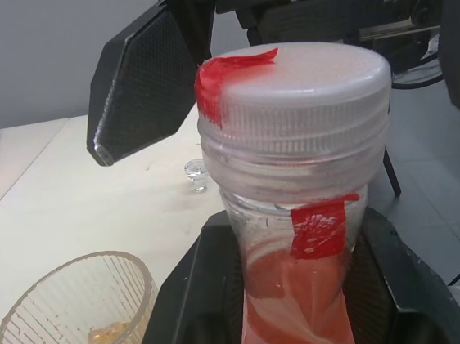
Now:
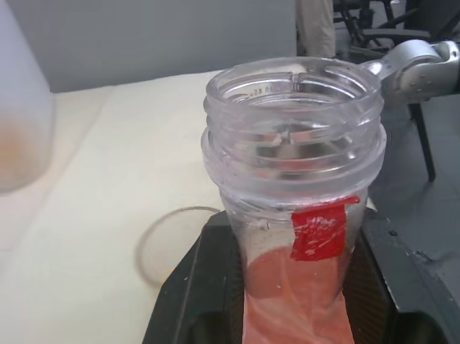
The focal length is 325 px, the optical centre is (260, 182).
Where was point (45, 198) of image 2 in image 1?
out of view
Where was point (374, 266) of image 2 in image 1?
on the gripper
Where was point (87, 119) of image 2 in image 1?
[31, 153]
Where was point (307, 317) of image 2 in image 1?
moved
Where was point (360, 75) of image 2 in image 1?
moved
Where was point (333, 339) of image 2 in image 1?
moved
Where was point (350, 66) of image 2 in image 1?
moved
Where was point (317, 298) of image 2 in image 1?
moved
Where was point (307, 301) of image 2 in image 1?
moved
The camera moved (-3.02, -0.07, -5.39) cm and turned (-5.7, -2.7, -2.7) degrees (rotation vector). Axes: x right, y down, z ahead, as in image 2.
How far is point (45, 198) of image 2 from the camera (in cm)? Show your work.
Same point in image 1: out of view, so can't triangulate
Estimated depth ≈ 42.4 cm
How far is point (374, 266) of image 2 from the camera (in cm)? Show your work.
Same point in image 1: it moves with the camera, so can't triangulate
Estimated depth ≈ 6.3 cm
